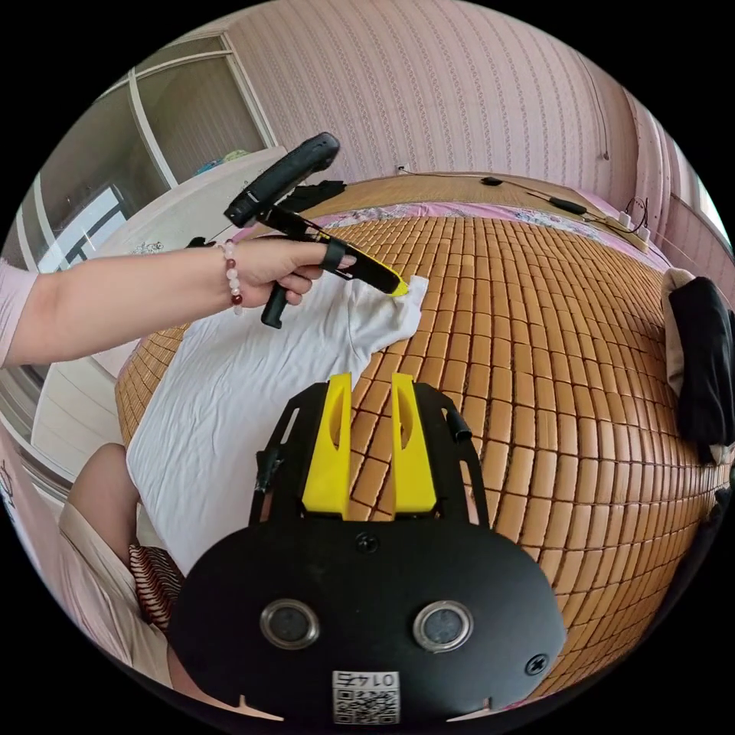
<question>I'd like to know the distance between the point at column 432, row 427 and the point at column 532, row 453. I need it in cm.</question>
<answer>Looks like 13.1 centimeters.</answer>
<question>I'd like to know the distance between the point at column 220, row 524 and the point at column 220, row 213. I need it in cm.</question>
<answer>Looks like 148.0 centimeters.</answer>
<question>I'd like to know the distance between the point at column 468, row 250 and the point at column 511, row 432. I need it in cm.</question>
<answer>Looks like 32.2 centimeters.</answer>
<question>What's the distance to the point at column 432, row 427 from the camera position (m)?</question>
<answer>Approximately 0.081 meters.</answer>
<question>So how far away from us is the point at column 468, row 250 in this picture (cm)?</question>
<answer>It's 32.2 centimeters away.</answer>
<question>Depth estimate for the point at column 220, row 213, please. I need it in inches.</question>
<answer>About 33.8 inches from the camera.</answer>
